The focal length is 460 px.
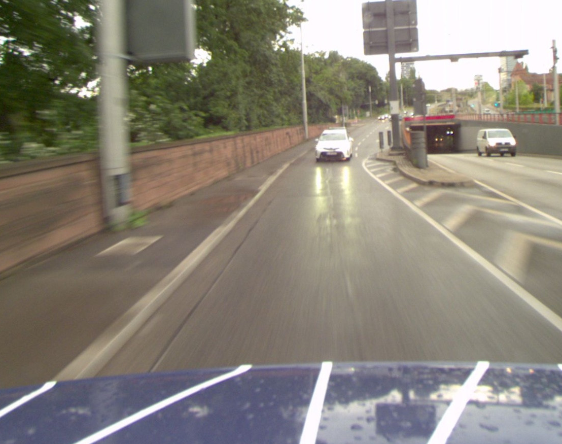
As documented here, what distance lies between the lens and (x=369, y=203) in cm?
1037

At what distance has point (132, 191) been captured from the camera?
852 cm

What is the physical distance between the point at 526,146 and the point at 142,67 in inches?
1307

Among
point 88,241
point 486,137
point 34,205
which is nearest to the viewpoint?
point 34,205

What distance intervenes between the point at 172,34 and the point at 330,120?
2500 inches

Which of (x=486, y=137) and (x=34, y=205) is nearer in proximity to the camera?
(x=34, y=205)

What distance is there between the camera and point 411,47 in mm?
23619

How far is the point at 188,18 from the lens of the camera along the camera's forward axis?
7.05 m

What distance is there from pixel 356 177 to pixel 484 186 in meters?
4.81

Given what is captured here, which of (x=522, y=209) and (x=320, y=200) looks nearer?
(x=522, y=209)

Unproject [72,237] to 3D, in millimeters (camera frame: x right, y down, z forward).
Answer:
(-2718, 158, 6581)

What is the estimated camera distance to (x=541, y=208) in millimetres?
8710

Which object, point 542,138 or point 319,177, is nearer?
point 319,177

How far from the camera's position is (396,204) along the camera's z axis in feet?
32.6

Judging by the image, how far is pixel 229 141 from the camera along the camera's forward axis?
16.2 meters

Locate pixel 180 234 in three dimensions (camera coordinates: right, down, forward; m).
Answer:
(-1.55, 0.16, 7.70)

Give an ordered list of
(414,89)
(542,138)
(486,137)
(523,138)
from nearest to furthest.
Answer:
(414,89) < (542,138) < (486,137) < (523,138)

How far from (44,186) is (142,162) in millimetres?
2996

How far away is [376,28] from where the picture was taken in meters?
23.8

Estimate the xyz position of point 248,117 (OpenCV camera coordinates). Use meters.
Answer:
(-1.77, -5.75, 25.36)

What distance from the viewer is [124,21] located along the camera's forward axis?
711 centimetres

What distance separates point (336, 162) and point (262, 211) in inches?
521

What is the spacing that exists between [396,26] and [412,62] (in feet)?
7.67
